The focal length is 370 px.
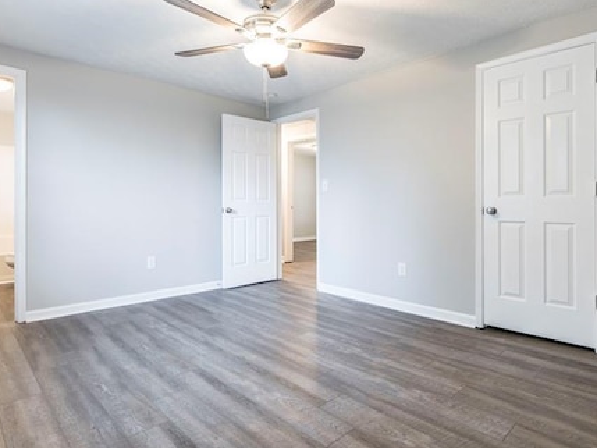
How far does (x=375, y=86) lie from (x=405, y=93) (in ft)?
1.28

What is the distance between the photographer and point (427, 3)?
7.48 feet

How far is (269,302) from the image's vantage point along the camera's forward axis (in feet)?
12.9

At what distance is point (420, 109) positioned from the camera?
3285 mm

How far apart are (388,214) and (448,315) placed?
1.05m

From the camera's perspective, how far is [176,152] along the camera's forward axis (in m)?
4.23

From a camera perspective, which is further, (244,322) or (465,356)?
(244,322)

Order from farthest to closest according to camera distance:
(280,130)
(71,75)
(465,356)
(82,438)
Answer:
(280,130), (71,75), (465,356), (82,438)

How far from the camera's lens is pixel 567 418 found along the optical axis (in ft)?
5.67

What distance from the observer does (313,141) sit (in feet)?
24.3

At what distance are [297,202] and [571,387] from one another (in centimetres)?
807

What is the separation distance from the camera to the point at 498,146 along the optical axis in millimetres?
2787

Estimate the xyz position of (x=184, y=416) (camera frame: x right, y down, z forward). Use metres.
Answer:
(-0.53, 0.91, 1.88)

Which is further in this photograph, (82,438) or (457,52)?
(457,52)

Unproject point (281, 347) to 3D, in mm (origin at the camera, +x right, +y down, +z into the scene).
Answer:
(-104, 864, 2722)

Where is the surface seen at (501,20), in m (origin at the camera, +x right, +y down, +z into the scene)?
(1.45, -1.45, 2.47)

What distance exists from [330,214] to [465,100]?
187cm

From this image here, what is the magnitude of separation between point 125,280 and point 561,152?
13.2 ft

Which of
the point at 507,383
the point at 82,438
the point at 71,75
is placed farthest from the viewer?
the point at 71,75

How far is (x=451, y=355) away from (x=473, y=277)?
80cm

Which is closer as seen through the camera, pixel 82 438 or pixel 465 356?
pixel 82 438

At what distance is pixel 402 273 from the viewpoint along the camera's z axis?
352 cm

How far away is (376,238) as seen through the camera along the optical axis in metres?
3.75
